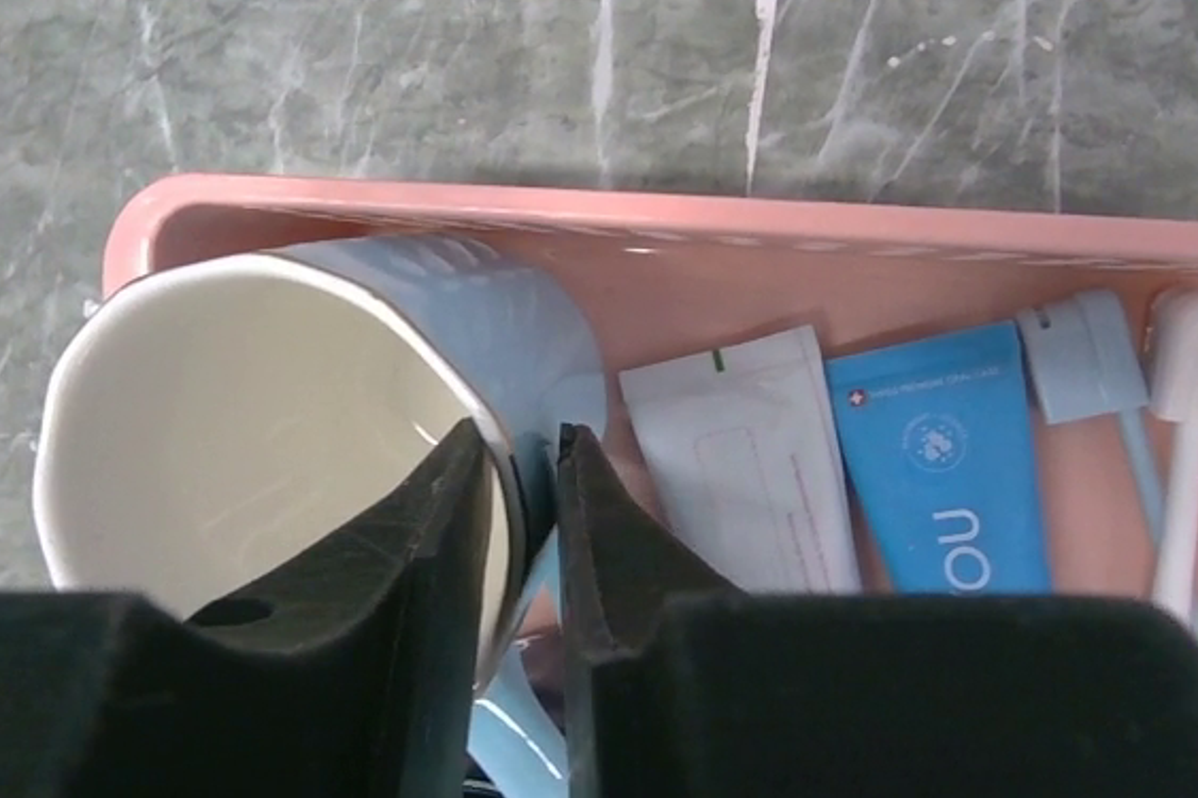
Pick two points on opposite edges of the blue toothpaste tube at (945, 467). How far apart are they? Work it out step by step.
Physical span ≈ 4.0 cm
Endpoints: (851, 481), (1033, 455)
Span in the image = √((1033 − 851)² + (481 − 455)²) = 184 px
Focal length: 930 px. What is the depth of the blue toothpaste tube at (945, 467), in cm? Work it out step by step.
Distance = focal length × physical span / span in the image = 930 × 4.0 / 184 = 20.2 cm
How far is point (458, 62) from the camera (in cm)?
24.3
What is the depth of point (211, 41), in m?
0.256
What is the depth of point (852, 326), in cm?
22.6
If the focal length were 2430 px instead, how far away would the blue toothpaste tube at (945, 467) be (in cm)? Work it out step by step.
Distance = focal length × physical span / span in the image = 2430 × 4.0 / 184 = 52.8 cm
